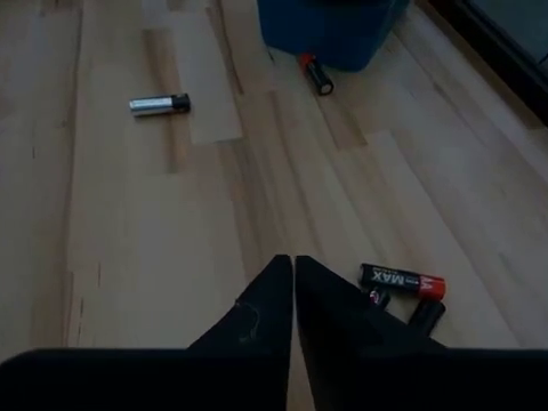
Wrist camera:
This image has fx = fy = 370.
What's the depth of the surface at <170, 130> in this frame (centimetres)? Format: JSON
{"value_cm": 30.1}
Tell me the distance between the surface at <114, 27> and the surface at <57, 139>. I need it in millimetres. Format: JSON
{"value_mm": 163}
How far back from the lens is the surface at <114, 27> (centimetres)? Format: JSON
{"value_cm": 38.2}
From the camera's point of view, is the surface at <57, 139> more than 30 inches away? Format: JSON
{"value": false}
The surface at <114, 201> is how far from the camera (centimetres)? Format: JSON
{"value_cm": 26.0}
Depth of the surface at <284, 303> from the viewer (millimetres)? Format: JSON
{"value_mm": 74}
